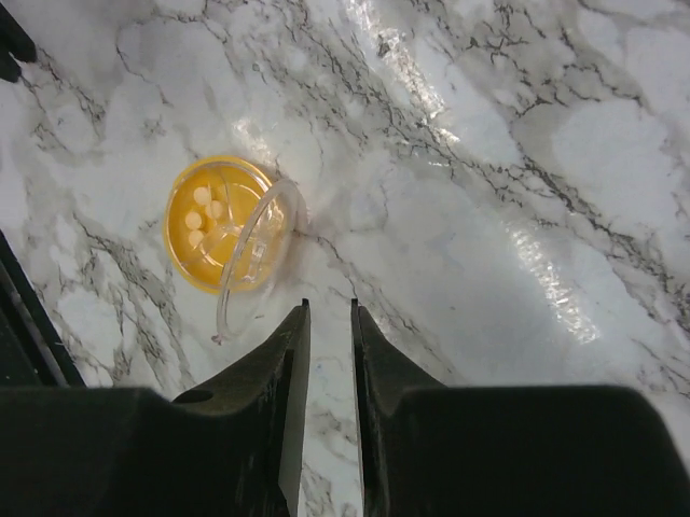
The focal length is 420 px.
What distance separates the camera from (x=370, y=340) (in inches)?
4.25

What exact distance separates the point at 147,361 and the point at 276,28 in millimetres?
212

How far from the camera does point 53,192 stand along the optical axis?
0.273m

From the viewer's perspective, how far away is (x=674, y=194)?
18.3 centimetres

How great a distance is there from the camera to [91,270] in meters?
0.271

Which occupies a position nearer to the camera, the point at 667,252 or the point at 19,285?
the point at 667,252

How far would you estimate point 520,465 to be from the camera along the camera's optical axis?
0.030m

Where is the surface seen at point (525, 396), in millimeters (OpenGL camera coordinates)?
(14, -11, -34)

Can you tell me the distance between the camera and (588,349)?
19.9 centimetres

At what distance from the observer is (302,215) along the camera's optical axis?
0.230 metres

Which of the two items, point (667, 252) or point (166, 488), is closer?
point (166, 488)

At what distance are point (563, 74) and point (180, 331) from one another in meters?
0.246

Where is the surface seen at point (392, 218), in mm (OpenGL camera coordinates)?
(23, 22, -217)

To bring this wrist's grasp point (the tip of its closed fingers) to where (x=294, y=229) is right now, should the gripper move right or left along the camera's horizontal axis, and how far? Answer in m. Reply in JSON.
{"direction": "left", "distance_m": 0.023}

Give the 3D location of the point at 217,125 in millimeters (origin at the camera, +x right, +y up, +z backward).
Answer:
(-74, 76, -238)

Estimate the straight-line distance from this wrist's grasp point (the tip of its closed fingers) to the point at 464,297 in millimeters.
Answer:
89

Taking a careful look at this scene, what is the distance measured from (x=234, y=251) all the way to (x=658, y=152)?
20.0 cm

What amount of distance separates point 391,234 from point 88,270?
199 millimetres

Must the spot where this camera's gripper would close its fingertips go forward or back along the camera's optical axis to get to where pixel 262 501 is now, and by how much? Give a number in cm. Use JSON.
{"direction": "back", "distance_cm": 8.0}

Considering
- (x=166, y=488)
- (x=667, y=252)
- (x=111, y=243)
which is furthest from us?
(x=111, y=243)

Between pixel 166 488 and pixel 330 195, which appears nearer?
pixel 166 488

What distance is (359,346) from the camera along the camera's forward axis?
0.349 ft

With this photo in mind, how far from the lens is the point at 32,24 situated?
0.867 feet

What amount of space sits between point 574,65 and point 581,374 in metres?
0.143

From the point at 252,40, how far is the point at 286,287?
5.33 inches

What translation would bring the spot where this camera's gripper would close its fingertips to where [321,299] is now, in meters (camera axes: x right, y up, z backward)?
(-0.008, -0.002, -0.082)

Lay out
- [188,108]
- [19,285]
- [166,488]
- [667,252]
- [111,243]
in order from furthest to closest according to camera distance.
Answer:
[19,285] → [111,243] → [188,108] → [667,252] → [166,488]
